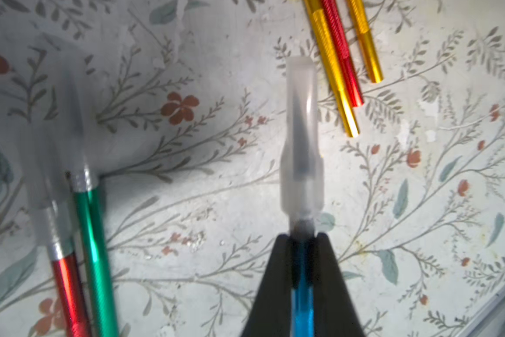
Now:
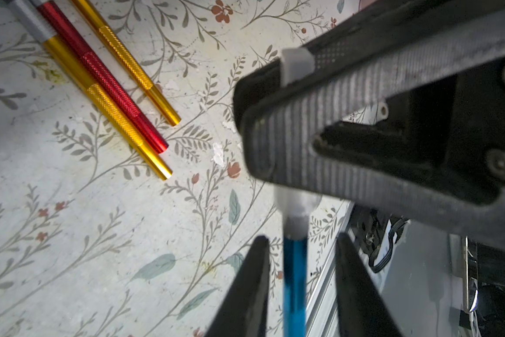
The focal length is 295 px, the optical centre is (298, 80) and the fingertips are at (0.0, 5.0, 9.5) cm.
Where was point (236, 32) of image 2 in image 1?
out of view
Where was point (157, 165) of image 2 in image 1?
[348, 119]
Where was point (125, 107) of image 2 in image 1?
[338, 44]
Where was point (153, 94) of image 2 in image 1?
[366, 41]
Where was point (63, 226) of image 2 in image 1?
[259, 140]
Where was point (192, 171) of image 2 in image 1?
[374, 139]
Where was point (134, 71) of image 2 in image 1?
[356, 9]
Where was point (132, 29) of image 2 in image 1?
out of view
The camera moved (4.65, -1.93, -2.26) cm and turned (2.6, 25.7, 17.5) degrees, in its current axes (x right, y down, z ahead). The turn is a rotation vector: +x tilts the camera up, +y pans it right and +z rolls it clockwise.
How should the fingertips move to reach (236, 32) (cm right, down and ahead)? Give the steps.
Match in image 1: out of view, so can't triangulate
Estimated depth ≈ 23.8 cm
Right of the camera ≈ -5.0 cm
Down from the camera ≈ -3.6 cm
From the fingertips = (right, down, depth) − fingertips = (-5.0, -3.6, 23.8) − (0.0, 5.0, 9.5) = (-5.0, -8.6, 14.3) cm
Between the fingers? no
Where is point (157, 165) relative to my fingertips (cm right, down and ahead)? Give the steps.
Match in image 1: (348, 119)
Lens distortion: small
Corrected for the turn = (348, 119) rotated by (-2.6, -25.7, -17.5) degrees = (227, 137)
Shift in x = 227 − 157 = 70 px
Pixels from centre = 227 − 298 = -71 px
Depth = (focal length × move right − pixels from centre × move ahead) ÷ shift = (295 × 4.65 − (-71) × (-2.26)) ÷ 70 = (1371.75 − 160.46) ÷ 70 = 1211.29 ÷ 70 = 17.3 cm
Right of the camera ≈ -8.3 cm
Down from the camera ≈ 4.6 cm
From the fingertips = (right, down, depth) − fingertips = (-8.3, 4.6, 17.3) − (0.0, 5.0, 9.5) = (-8.3, -0.4, 7.8) cm
Between the fingers? no
